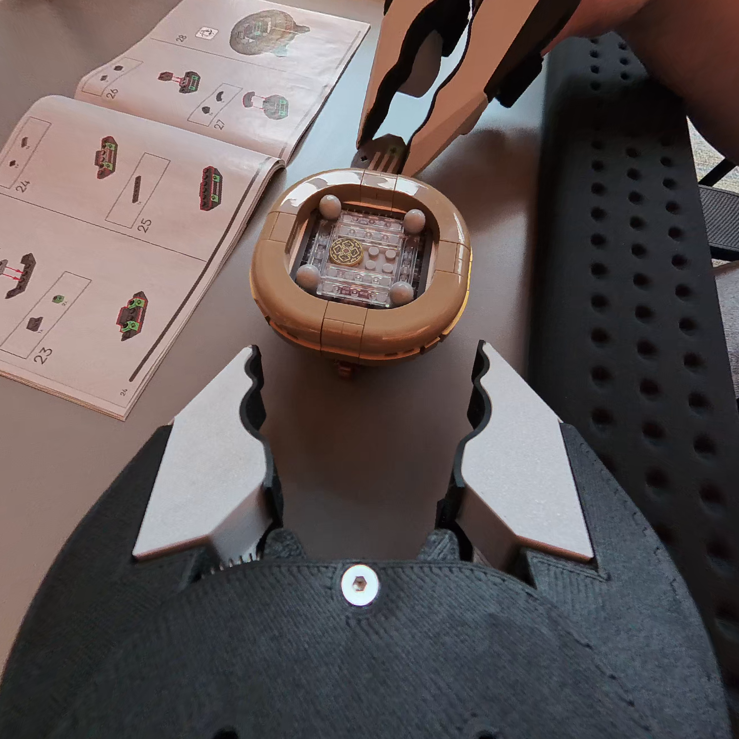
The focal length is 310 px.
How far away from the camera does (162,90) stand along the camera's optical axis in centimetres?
24.1

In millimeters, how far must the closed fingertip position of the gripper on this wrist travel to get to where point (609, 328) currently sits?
125

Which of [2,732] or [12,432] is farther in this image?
[12,432]

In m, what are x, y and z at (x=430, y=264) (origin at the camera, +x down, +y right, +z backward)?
(-0.047, 0.027, -0.138)

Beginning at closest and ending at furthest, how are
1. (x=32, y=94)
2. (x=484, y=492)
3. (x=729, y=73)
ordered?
1. (x=484, y=492)
2. (x=729, y=73)
3. (x=32, y=94)

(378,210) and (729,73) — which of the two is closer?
(378,210)

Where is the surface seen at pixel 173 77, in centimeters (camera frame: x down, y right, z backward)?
(-23.4, -15.7, -24.9)

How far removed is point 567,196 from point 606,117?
8.6 cm

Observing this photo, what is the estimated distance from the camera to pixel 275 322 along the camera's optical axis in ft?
0.417

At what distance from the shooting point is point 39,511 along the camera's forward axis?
14.1cm

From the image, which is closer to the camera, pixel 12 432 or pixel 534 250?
pixel 12 432

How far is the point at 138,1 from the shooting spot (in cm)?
28.8

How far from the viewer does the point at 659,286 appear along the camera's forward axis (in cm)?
17.0

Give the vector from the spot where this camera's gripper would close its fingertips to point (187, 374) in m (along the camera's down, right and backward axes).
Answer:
(0.017, -0.097, -0.014)

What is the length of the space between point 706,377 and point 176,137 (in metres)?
0.349

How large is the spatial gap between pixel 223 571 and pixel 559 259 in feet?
0.686

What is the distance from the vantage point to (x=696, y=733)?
0.039 meters

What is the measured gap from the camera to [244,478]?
0.072m

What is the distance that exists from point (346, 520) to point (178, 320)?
0.469 ft

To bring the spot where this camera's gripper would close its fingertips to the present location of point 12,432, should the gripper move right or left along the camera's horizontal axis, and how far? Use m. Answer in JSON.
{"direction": "left", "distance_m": 0.175}

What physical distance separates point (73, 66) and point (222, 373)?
0.343m

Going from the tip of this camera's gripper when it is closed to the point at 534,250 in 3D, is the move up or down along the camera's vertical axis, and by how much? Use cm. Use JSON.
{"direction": "up", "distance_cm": 6.4}

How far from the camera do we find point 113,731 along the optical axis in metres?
0.037

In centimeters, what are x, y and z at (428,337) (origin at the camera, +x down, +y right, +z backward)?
(-1.3, 2.4, -12.4)

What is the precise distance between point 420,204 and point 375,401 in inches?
3.87

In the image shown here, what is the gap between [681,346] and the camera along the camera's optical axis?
0.519 feet

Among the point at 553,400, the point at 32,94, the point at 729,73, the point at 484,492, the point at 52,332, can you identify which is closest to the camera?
the point at 484,492
